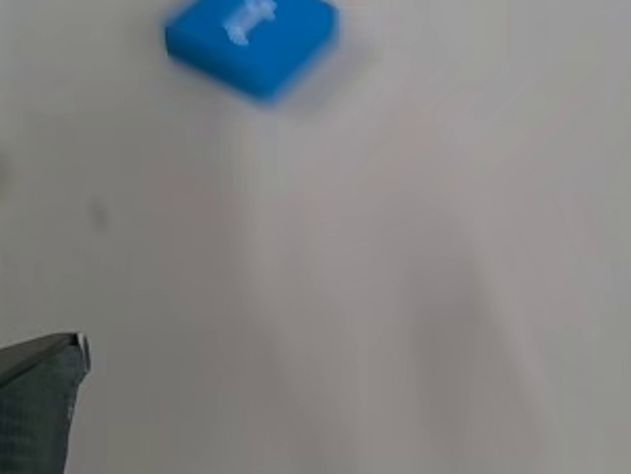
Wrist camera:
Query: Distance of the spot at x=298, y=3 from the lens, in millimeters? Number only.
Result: 216
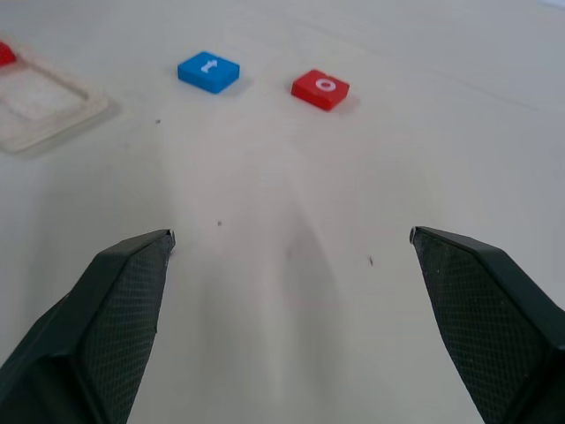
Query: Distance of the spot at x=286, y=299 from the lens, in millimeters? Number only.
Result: 149
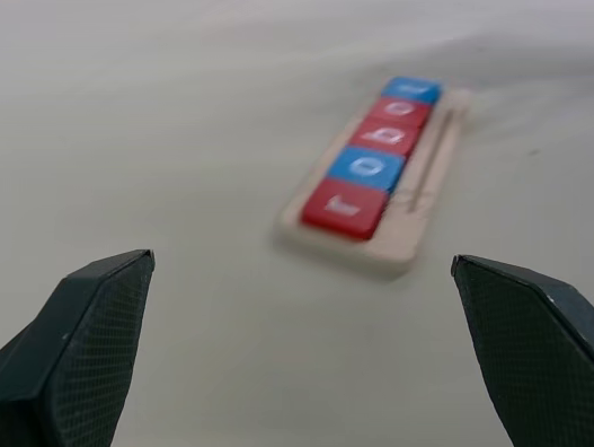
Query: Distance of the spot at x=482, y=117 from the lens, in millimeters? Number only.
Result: 250
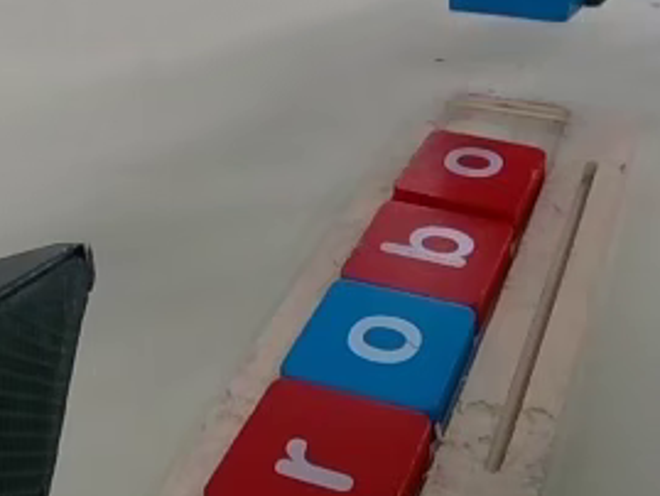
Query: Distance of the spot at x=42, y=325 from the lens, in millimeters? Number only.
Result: 86
